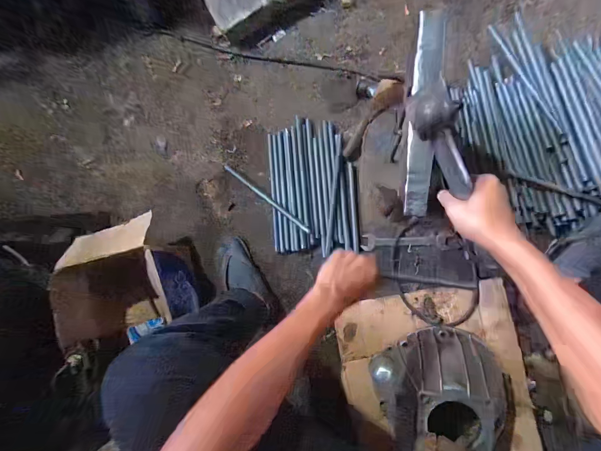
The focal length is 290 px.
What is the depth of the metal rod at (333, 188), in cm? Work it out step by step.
Edge pixels: (340, 137), (325, 258)
True size parallel to the image plane ≈ 33.1 cm
Apparent size = sqrt((340 - 325)^2 + (258 - 137)^2) = 122 px
Distance from the camera = focal length * true size / apparent size = 290 * 33.1 / 122 = 78.7 cm
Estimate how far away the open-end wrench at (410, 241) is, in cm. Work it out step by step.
Edge pixels: (362, 243), (458, 241)
True size parallel to the image plane ≈ 25.4 cm
Apparent size = sqrt((458 - 362)^2 + (243 - 241)^2) = 96 px
Distance from the camera = focal length * true size / apparent size = 290 * 25.4 / 96 = 76.7 cm
